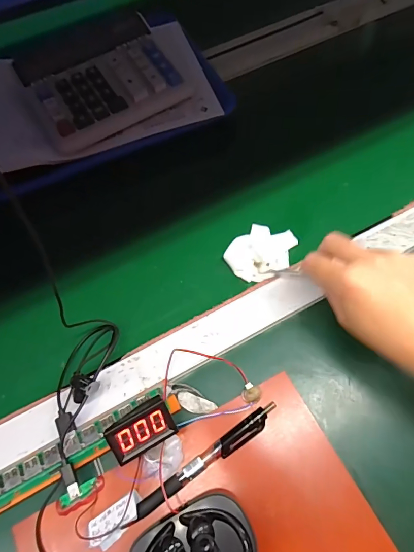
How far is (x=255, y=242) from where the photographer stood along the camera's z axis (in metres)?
0.39

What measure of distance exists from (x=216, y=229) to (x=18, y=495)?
1.058 feet

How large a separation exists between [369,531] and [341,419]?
8.0 centimetres

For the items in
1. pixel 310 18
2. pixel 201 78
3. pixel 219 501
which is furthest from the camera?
pixel 310 18

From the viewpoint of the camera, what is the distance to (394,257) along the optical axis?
0.934 feet

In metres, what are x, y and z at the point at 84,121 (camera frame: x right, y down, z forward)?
(-0.143, -0.181, 0.423)

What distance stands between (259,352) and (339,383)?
0.251 ft

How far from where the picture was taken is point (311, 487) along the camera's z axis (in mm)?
287

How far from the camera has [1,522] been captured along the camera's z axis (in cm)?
30.7

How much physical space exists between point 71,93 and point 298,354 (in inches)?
15.58

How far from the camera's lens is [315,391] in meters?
0.33

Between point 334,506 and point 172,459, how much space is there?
0.13m

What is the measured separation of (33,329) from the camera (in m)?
0.40

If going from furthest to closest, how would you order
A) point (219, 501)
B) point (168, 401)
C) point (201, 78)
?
point (201, 78) → point (168, 401) → point (219, 501)

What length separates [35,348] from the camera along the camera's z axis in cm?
39.8

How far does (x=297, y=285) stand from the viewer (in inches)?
14.53

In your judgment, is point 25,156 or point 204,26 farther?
point 204,26

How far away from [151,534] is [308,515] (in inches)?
4.73

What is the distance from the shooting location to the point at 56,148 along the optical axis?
0.42 meters

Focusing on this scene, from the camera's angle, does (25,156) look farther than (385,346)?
Yes

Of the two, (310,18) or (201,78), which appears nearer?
(201,78)

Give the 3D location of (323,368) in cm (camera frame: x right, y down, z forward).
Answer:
(10.8, 8.6, 33.5)

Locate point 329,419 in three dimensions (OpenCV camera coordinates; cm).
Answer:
(10.7, 12.6, 31.6)
